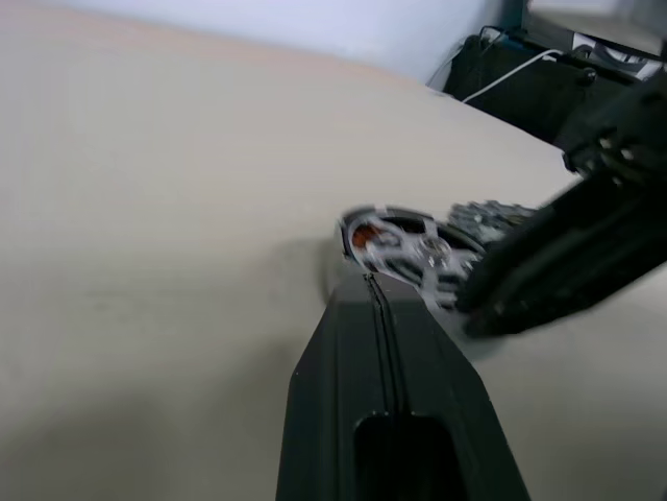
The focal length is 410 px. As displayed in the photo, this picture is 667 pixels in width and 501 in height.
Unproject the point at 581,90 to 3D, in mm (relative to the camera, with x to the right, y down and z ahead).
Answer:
(473, -309, 776)

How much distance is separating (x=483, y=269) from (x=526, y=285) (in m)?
0.02

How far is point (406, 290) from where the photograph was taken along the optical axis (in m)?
0.08

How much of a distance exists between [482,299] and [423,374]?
107mm

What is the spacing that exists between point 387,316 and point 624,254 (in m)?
0.10

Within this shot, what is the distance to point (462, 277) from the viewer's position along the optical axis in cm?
17.8

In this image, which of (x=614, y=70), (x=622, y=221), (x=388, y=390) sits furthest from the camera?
(x=614, y=70)

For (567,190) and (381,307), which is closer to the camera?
(381,307)

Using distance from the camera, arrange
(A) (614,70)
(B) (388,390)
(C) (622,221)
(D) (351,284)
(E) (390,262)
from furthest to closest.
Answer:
1. (A) (614,70)
2. (E) (390,262)
3. (C) (622,221)
4. (D) (351,284)
5. (B) (388,390)

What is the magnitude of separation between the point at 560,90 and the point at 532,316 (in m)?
0.82

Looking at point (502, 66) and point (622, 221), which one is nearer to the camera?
point (622, 221)

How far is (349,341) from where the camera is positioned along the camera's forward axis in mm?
68

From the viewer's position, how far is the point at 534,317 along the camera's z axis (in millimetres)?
147

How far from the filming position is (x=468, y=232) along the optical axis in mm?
223

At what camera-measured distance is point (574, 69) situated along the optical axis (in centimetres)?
77.9

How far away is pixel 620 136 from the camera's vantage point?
118 mm

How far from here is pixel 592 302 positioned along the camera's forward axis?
0.13m

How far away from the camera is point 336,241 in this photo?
189 millimetres

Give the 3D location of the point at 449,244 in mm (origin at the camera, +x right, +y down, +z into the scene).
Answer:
(59, -4, 208)

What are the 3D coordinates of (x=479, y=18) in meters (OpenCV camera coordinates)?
(0.336, -0.537, 0.935)

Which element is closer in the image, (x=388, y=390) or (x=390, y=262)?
(x=388, y=390)
